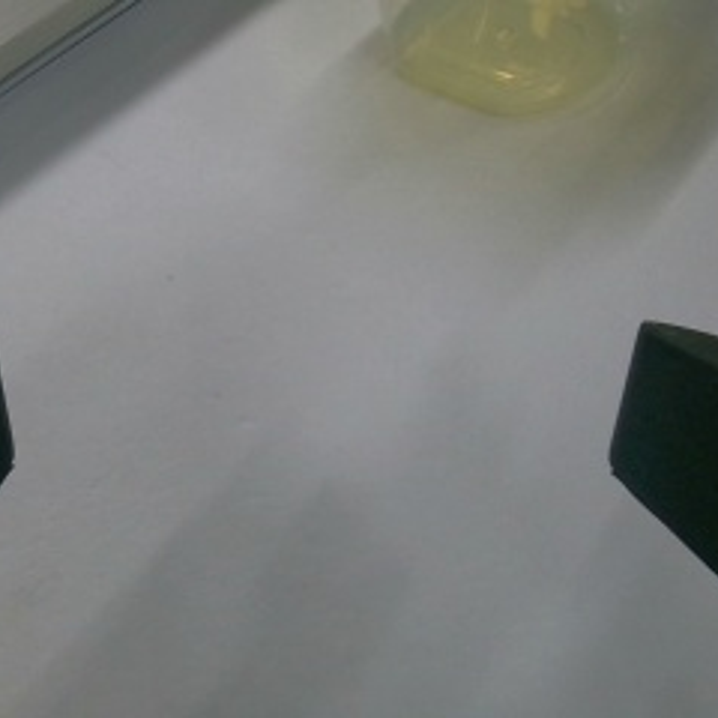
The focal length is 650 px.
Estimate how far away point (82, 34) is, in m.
0.23
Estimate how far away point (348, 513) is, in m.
0.14
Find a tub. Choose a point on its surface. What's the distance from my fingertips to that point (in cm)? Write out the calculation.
Where the fingertips would meet: at (324, 370), depth: about 11.2 cm
Tub: at (507, 52), depth: about 20.6 cm
Ahead = object depth - fingertip depth = 20.6 - 11.2 = 9.4 cm
Right of the fingertips: about 6.7 cm
Down from the fingertips: about -10.0 cm
Straight-line distance = sqrt(ahead^2 + right^2 + down^2) = sqrt(9.4^2 + 6.7^2 + (-10.0)^2) = 15.3 cm
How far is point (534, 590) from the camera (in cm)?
12.7
